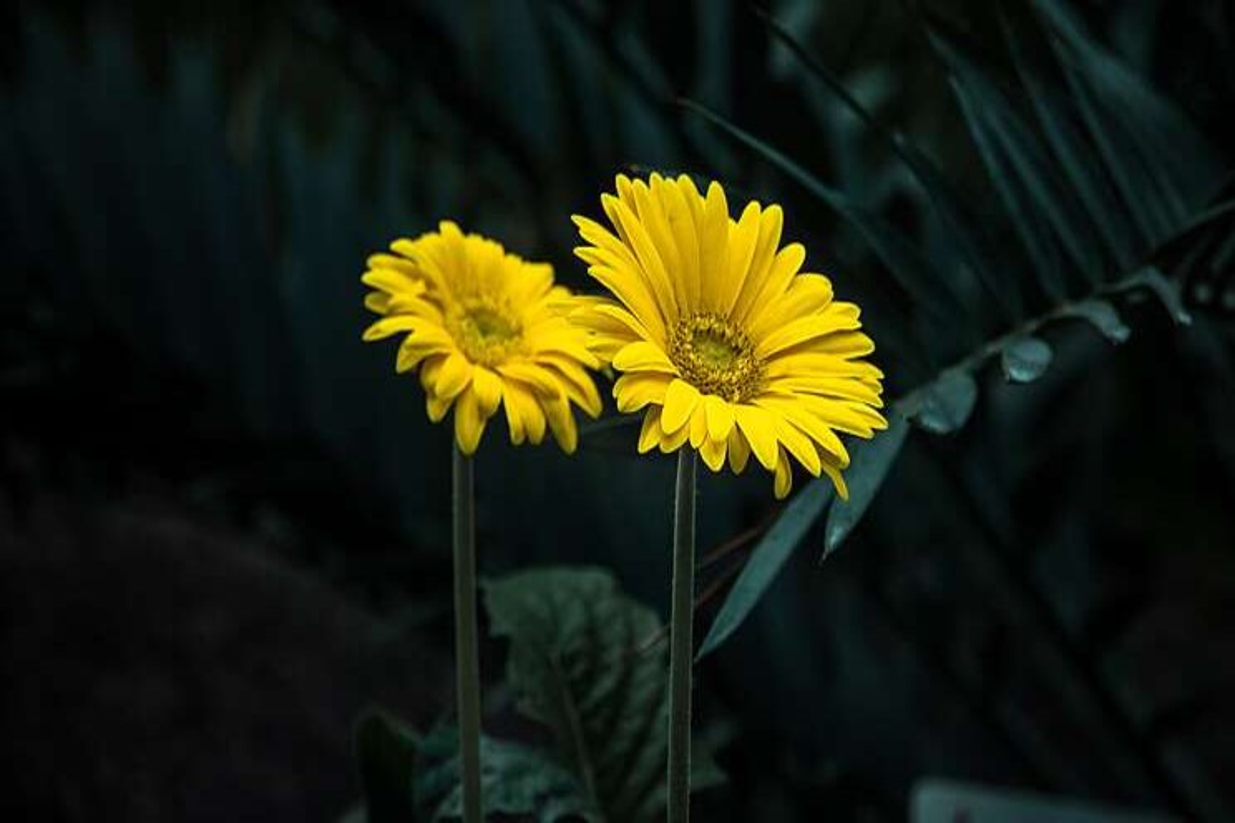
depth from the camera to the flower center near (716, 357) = 78.9 centimeters
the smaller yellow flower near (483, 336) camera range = 84.7 centimeters
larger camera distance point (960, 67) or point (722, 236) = Point (960, 67)
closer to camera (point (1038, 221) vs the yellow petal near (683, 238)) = The yellow petal near (683, 238)
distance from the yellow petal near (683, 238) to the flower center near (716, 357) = 3.9 centimeters
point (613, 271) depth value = 75.8 centimeters
